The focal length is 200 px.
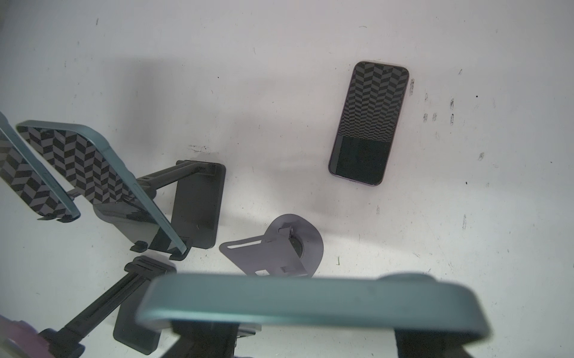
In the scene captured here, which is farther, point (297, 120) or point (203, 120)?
point (203, 120)

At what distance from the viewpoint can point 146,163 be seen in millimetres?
321

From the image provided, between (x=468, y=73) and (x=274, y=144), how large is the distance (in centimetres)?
26.3

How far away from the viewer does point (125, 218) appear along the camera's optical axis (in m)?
0.201

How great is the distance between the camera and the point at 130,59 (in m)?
0.352

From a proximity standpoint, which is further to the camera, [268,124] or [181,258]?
[268,124]

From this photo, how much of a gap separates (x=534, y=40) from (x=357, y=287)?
38.5 cm

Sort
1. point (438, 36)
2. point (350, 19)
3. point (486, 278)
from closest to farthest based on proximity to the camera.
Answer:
point (486, 278) < point (438, 36) < point (350, 19)

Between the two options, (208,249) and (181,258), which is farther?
(208,249)

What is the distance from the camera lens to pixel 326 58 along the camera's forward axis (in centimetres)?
28.8

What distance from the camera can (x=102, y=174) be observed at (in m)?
0.160

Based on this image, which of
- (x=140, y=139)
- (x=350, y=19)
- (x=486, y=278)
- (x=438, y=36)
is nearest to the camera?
(x=486, y=278)

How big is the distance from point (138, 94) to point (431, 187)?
18.68 inches

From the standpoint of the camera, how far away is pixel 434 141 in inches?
9.88

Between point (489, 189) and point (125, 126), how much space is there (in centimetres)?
54.0

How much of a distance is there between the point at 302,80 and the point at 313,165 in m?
0.120

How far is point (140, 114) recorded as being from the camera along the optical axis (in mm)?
334

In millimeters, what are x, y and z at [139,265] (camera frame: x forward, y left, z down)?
(278, 233, 104)

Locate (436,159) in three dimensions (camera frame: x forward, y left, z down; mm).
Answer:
(248, -164, -33)

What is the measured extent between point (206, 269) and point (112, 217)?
12.7 centimetres

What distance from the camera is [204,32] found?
0.330 m

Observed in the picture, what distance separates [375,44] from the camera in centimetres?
27.8

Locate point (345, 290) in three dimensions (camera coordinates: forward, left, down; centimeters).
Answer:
(4.7, -0.9, 2.3)
